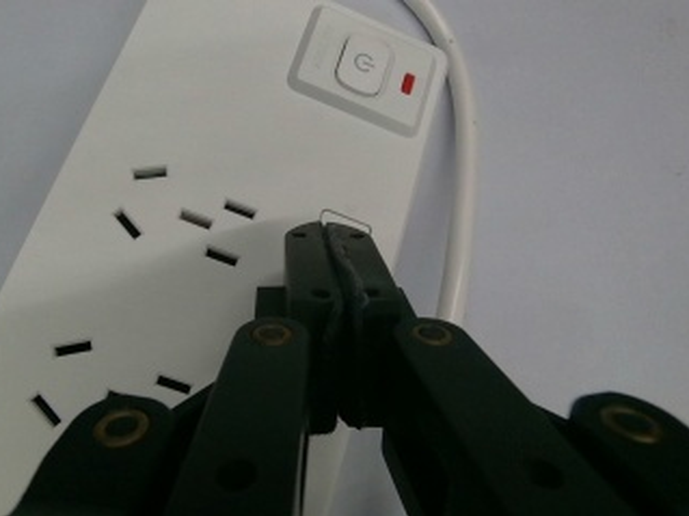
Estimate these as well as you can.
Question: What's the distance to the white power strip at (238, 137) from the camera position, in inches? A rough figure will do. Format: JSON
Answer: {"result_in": 5}

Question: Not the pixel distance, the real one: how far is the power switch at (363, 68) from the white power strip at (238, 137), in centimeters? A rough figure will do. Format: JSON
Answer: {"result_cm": 4}

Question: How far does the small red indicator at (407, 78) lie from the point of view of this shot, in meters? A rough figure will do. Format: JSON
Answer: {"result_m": 0.13}

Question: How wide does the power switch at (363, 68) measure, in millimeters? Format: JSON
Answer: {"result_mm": 13}

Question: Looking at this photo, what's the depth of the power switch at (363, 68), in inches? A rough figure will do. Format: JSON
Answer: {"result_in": 5}

